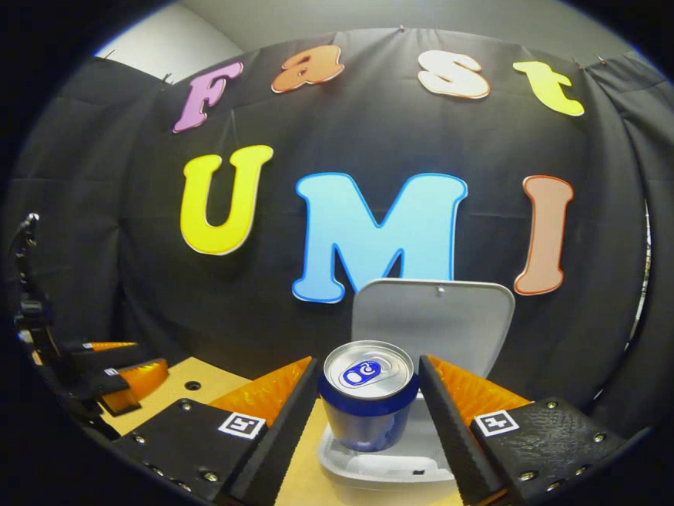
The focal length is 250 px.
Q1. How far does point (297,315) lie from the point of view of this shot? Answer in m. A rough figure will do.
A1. 0.52 meters.

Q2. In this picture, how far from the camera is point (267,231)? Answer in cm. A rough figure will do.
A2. 52 centimeters.

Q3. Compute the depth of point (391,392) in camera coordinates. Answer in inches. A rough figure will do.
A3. 4 inches.

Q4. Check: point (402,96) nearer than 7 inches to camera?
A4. No.

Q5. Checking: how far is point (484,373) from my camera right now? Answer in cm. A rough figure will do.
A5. 23 centimeters.

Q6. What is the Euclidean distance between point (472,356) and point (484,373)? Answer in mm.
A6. 41 millimeters.

